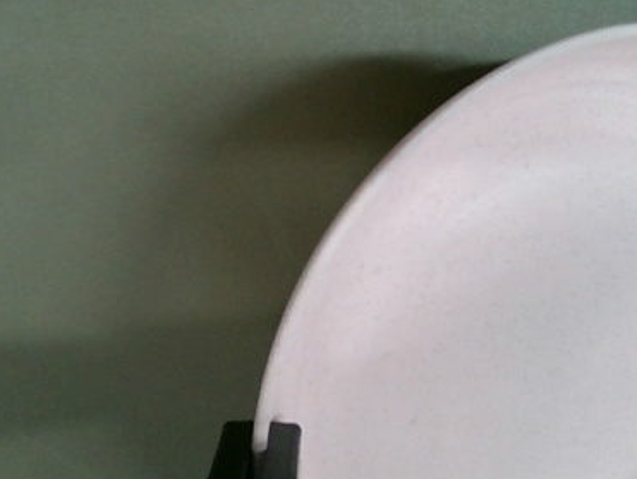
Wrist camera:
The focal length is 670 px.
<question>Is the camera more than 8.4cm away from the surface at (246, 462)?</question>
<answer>Yes</answer>
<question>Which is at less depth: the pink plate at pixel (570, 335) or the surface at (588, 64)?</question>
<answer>The surface at (588, 64) is nearer the lens.</answer>
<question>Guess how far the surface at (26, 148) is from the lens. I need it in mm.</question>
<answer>Estimated at 190mm.</answer>
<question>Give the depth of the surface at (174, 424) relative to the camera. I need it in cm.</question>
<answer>About 22.9cm from the camera.</answer>
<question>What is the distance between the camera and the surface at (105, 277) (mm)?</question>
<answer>It's roughly 207mm from the lens.</answer>
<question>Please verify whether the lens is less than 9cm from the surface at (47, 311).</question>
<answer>No</answer>
